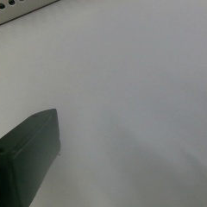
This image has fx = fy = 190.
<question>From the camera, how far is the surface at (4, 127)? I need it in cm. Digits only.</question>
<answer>18.0</answer>
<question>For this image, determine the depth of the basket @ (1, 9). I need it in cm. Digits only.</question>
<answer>28.7</answer>
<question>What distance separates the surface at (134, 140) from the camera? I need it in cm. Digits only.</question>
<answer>14.4</answer>
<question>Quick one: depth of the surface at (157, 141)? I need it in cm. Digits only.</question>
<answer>13.9</answer>
